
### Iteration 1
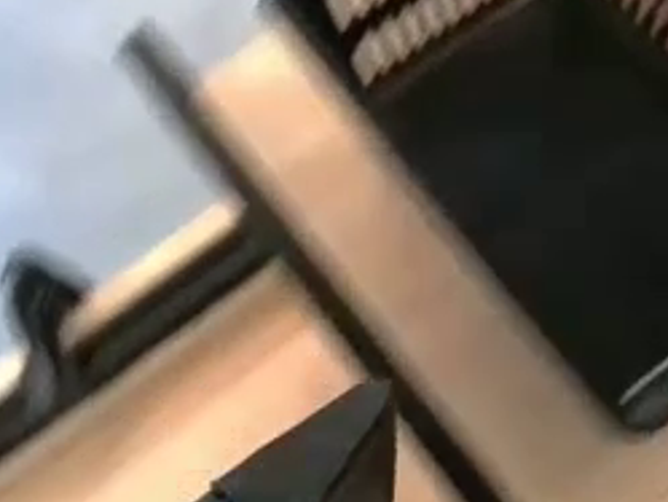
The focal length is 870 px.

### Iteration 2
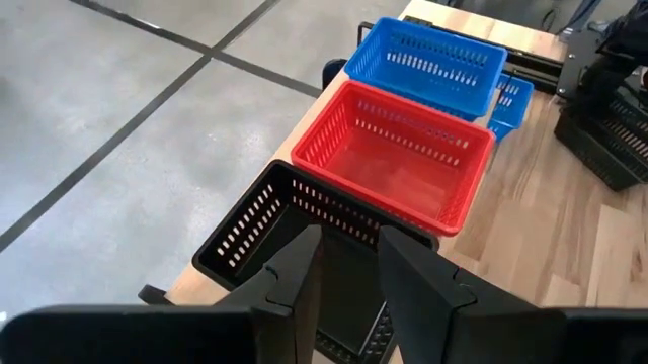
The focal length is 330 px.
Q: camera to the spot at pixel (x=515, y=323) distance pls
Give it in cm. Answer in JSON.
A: {"answer_cm": 4.3}
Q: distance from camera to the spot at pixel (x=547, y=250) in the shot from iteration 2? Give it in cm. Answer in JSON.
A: {"answer_cm": 45.4}
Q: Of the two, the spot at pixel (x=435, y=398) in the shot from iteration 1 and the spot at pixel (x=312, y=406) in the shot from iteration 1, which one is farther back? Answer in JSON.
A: {"answer": "spot at pixel (x=312, y=406) in the shot from iteration 1"}
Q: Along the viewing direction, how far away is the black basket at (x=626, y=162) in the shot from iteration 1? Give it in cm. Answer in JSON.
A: {"answer_cm": 26.0}
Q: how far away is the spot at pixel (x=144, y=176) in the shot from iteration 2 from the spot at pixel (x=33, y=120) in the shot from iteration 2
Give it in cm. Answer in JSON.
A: {"answer_cm": 84.8}
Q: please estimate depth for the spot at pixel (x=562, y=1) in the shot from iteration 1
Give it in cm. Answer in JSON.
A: {"answer_cm": 28.5}
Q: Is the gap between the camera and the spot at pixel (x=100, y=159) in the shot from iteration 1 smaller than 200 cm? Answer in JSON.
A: {"answer": true}
